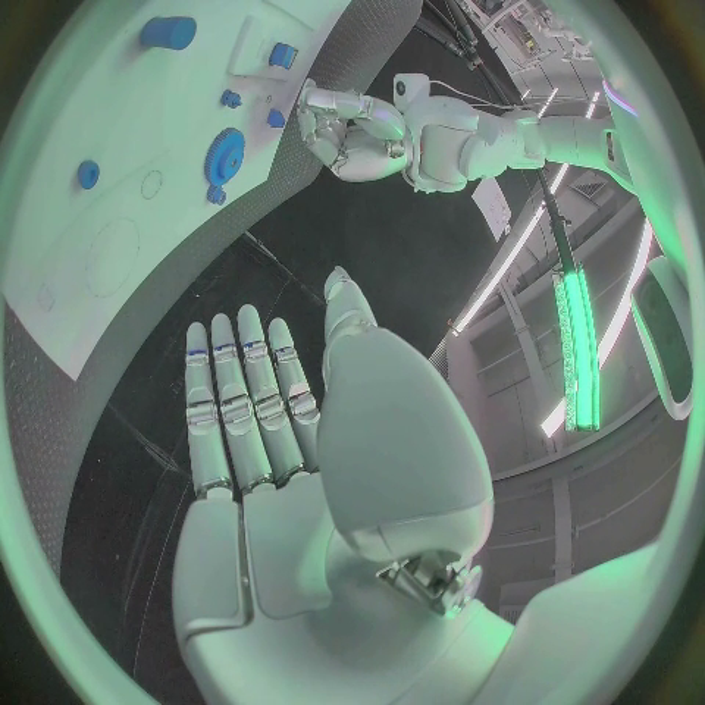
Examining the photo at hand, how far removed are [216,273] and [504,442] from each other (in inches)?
128.52

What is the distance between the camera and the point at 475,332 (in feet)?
9.022

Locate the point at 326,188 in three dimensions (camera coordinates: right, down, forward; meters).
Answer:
(-0.095, -0.657, 0.864)

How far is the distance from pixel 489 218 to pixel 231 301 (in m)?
1.433

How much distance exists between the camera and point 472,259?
99.8 centimetres

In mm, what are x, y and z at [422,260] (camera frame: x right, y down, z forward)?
(427, -409, 1016)

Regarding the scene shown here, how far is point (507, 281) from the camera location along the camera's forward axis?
2.351 m

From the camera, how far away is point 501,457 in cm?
199.2

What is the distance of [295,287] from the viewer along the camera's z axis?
1.041 m

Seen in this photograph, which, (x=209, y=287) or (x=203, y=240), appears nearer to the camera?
(x=203, y=240)

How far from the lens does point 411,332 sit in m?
1.194

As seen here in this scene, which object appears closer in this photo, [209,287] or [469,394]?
[209,287]

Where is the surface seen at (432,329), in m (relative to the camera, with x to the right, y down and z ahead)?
(0.552, -0.115, 1.190)

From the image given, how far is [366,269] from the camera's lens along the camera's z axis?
3.410 ft

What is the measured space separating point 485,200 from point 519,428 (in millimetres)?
2398

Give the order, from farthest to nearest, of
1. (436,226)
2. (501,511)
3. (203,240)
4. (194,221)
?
(501,511), (436,226), (203,240), (194,221)

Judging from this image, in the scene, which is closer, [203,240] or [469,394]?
[203,240]

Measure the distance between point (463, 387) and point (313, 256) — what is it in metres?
2.204

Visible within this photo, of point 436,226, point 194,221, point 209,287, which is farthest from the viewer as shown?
point 436,226

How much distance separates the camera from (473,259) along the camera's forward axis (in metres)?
0.998

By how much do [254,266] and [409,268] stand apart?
0.819 metres

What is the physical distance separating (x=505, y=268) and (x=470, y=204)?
63.81 inches

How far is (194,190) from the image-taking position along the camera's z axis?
0.524ft
